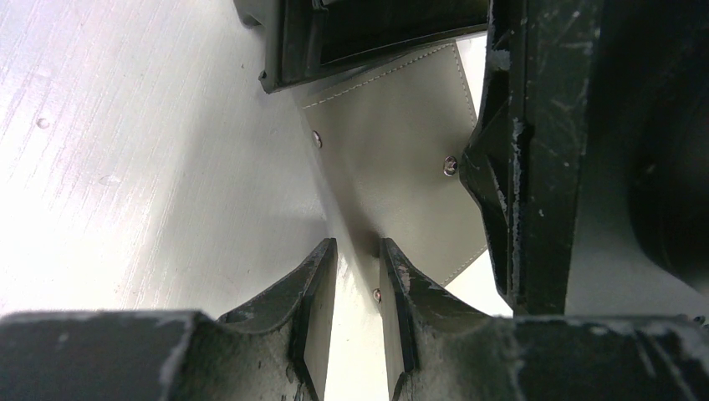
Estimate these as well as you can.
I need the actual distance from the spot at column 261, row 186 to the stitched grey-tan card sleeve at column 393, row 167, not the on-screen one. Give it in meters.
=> 0.055 m
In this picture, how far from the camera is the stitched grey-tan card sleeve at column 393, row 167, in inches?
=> 6.0 in
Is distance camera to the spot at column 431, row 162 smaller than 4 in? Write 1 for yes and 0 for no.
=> 0
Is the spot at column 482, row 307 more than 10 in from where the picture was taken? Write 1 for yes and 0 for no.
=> 0
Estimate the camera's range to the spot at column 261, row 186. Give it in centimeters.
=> 13.4 cm
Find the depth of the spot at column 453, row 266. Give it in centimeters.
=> 17.7 cm
